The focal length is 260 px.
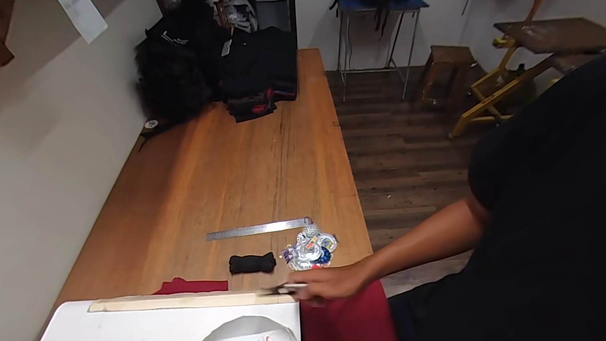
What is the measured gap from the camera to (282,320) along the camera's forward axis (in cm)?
49.3

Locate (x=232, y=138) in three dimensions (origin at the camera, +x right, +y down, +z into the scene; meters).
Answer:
(-0.303, -0.138, 1.109)

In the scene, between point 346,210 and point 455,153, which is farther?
point 455,153

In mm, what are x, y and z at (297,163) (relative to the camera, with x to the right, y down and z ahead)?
(-21, -27, 998)

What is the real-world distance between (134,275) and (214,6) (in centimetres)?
147.4

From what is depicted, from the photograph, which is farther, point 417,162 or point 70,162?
point 417,162

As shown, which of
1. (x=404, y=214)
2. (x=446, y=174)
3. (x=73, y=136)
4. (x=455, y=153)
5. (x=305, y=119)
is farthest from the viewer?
(x=455, y=153)

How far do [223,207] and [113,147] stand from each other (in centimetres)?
53.6

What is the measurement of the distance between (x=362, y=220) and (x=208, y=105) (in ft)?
2.924

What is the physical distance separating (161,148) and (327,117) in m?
0.757

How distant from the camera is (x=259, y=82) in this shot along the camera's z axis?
47.70 inches

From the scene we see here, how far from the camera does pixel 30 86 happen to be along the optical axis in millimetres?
737

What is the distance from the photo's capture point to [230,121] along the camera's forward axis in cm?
119.1

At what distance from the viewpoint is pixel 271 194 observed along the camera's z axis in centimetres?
91.9

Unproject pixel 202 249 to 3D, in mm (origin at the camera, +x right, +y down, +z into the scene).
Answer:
(-312, 244, 797)

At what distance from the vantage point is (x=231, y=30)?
172.2cm

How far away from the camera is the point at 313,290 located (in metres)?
0.431

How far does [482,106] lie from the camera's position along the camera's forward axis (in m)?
2.105

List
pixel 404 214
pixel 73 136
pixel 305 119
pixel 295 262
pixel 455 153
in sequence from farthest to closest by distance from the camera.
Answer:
pixel 455 153 → pixel 404 214 → pixel 305 119 → pixel 73 136 → pixel 295 262

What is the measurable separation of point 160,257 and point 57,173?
1.703ft

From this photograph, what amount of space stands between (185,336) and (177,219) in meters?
0.429

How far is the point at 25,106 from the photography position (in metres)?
0.761

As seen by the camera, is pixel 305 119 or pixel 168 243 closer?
pixel 168 243
